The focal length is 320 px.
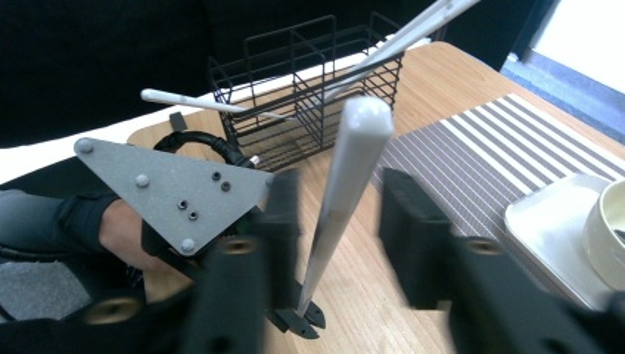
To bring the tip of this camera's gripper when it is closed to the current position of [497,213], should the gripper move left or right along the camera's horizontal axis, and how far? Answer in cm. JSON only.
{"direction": "right", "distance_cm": 19.8}

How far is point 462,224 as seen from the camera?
34.7 centimetres

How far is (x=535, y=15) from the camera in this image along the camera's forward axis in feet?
5.012

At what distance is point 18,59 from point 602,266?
1.334m

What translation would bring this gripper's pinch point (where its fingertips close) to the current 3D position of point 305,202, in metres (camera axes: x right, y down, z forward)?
(-0.016, 0.024, 0.264)

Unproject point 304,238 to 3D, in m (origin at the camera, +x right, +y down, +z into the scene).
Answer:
(-0.008, 0.067, 0.346)

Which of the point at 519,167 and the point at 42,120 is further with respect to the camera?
the point at 42,120

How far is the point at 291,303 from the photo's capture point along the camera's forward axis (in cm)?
8.1

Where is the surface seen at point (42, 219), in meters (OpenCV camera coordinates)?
(-0.220, 0.035, 0.259)

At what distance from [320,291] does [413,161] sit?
208 mm

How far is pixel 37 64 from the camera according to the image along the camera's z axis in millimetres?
940

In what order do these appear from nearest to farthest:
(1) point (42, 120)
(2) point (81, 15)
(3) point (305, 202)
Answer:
(3) point (305, 202), (2) point (81, 15), (1) point (42, 120)

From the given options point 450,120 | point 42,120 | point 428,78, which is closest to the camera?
point 450,120

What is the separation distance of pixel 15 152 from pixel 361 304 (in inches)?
68.36

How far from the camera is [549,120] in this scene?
0.458 meters

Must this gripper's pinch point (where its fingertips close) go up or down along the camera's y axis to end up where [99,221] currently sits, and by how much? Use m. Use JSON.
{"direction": "down", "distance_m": 0.029}

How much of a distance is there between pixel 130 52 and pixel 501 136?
1092mm

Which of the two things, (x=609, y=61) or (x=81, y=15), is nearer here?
(x=81, y=15)

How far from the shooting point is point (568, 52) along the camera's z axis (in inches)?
58.78

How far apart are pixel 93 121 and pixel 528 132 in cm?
129.5

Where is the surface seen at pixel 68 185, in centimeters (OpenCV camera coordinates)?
(-29.1, 1.0, 38.0)

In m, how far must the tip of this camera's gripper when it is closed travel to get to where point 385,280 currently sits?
0.228

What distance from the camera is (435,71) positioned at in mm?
552

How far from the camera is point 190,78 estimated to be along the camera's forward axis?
1194 millimetres

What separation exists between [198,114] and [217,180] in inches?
14.31

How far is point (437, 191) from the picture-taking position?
38.0 centimetres

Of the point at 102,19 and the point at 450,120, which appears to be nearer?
the point at 450,120
